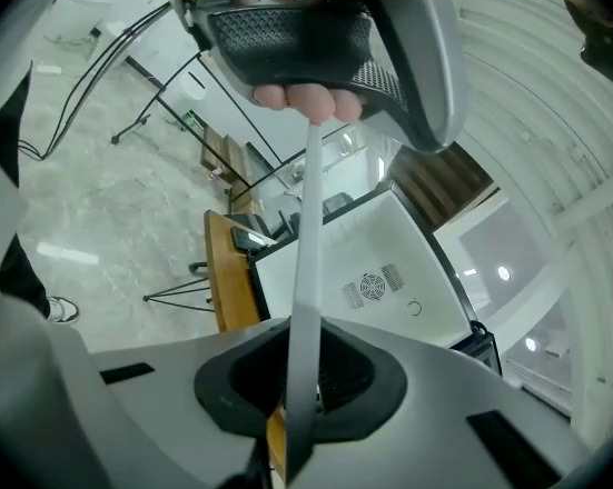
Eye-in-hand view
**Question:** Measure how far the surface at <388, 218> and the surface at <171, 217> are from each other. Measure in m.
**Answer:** 1.43 m

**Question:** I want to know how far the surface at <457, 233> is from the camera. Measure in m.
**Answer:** 1.25 m

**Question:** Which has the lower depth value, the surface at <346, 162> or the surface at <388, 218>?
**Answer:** the surface at <388, 218>

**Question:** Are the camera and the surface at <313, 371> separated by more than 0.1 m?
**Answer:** no

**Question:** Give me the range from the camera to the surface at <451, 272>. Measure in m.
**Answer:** 0.28 m

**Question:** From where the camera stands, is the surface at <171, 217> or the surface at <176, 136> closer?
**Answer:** the surface at <171, 217>

